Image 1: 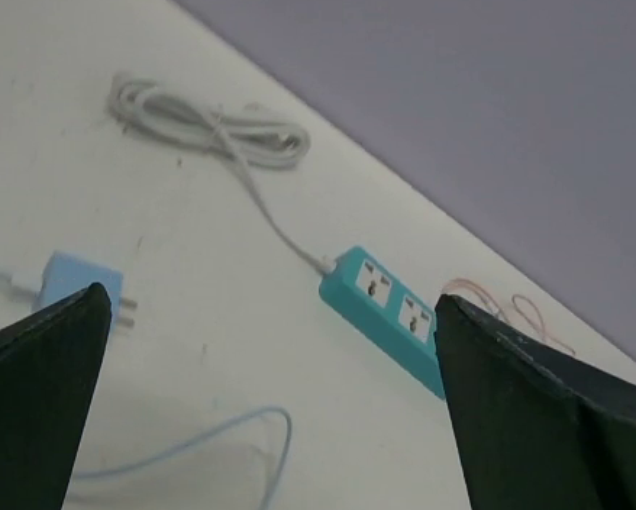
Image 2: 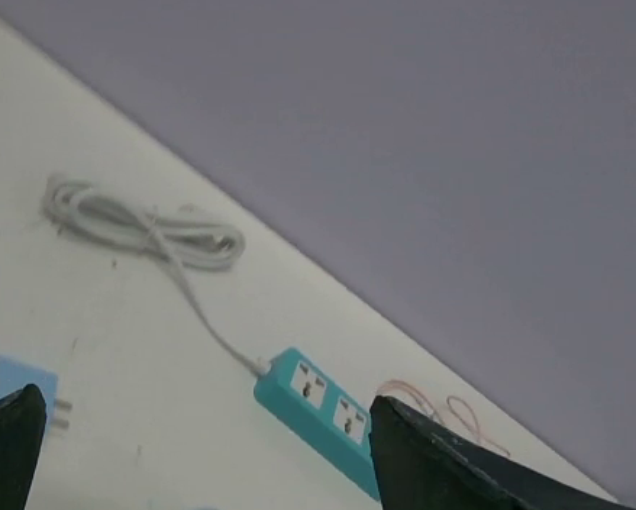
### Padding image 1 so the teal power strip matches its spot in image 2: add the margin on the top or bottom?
top

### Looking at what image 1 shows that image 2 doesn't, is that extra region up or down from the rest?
down

